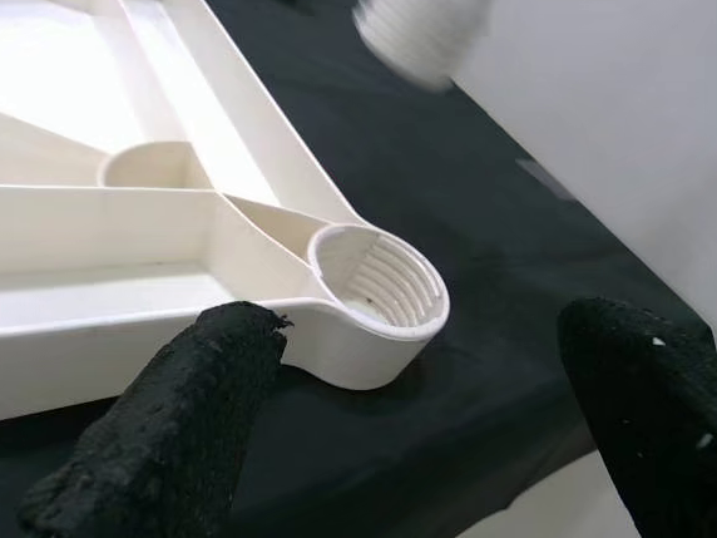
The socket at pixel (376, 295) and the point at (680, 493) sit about 16 centimetres from each other.
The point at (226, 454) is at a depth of 7 centimetres.
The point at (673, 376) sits 7 centimetres from the camera.
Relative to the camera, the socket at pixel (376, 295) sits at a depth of 22 centimetres.
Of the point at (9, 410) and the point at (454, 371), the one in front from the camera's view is the point at (9, 410).
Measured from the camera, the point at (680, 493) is 6 centimetres away.
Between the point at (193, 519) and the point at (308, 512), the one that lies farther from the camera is the point at (308, 512).
